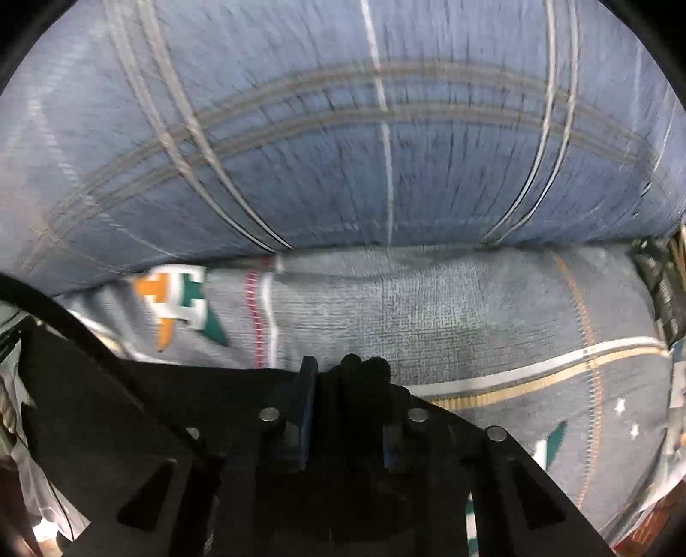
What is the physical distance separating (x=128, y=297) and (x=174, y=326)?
6.7 centimetres

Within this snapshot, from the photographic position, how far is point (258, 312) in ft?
0.51

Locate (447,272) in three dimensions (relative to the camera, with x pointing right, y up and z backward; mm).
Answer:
(68, 15, -156)

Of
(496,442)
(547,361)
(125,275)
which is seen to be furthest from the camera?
(125,275)

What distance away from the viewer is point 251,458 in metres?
0.06

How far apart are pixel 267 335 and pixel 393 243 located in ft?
0.31

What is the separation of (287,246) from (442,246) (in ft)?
0.33

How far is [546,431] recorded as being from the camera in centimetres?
11.9

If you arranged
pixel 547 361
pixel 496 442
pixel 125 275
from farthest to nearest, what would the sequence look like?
pixel 125 275 → pixel 547 361 → pixel 496 442

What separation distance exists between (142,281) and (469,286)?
0.792 feet

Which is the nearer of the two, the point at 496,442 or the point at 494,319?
the point at 496,442

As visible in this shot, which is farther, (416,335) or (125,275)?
(125,275)

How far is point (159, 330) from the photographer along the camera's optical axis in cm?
15.6

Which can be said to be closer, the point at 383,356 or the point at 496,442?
the point at 496,442

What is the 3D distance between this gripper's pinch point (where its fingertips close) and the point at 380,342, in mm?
30

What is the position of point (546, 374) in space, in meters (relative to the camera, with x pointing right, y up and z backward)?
(0.139, -0.053, -0.131)

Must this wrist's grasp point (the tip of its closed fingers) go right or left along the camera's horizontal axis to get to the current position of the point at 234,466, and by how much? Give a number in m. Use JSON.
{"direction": "left", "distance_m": 0.029}

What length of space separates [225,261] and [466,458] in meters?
0.17

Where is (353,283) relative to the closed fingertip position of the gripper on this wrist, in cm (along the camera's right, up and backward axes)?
(0.7, 4.3, -2.7)

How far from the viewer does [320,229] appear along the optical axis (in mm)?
138

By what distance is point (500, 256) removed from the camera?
162 millimetres

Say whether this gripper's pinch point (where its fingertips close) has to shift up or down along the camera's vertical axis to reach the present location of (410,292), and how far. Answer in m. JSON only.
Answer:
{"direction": "up", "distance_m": 0.038}

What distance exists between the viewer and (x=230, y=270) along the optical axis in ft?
0.53

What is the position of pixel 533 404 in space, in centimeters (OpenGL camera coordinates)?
(12.6, -7.1, -12.6)

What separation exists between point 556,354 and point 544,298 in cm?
4.2

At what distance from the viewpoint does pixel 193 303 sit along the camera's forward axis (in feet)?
0.52

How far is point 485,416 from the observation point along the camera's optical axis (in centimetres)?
12.8
